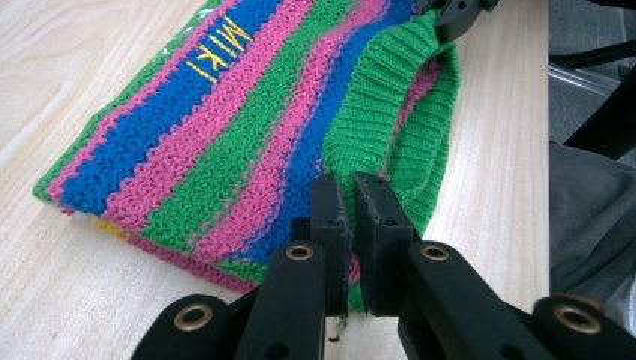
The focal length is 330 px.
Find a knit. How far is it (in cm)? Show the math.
Position in the image: (297, 90)
Endpoints: (71, 146), (447, 146)
Span in the image = 447 - 71 = 376 px
Actual span: about 13.3 cm
Distance = focal length * actual span / span in the image = 330 * 13.3 / 376 = 11.7 cm
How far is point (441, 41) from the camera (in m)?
0.13
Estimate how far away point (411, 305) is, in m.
0.07
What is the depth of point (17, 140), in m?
0.13
